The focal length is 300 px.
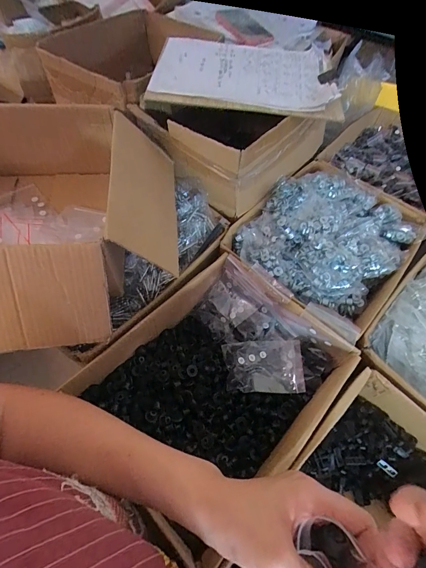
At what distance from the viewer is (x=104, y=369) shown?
0.41 m

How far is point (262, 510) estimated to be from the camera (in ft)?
0.71

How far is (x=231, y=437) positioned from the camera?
0.42 m

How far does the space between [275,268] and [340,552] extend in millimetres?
349

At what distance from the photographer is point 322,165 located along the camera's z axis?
64.2 centimetres

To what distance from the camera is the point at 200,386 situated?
445 millimetres

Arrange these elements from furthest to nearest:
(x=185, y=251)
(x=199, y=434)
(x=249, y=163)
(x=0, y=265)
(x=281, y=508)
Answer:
(x=185, y=251) → (x=249, y=163) → (x=199, y=434) → (x=0, y=265) → (x=281, y=508)

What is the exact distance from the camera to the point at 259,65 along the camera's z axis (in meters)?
0.57

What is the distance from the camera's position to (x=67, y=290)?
1.135ft

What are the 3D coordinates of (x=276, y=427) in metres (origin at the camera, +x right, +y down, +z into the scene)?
(0.088, 0.197, 0.419)

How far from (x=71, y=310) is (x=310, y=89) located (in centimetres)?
53.2

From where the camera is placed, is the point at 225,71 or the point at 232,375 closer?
the point at 232,375

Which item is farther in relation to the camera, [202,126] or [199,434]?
[202,126]

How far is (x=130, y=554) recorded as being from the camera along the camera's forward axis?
0.654ft

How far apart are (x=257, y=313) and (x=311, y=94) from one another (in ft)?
1.27

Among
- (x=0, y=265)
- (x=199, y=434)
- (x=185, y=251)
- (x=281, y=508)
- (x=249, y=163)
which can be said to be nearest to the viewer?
(x=281, y=508)

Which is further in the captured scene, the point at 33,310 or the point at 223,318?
the point at 223,318

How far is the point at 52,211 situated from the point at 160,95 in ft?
0.86

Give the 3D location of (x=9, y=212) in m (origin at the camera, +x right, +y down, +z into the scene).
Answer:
(-0.311, -0.109, 0.464)

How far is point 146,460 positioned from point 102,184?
472 mm

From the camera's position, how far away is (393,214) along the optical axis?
56.0 centimetres

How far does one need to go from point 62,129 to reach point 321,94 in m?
0.43

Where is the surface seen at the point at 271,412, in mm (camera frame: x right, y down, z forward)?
(84, 185, 436)
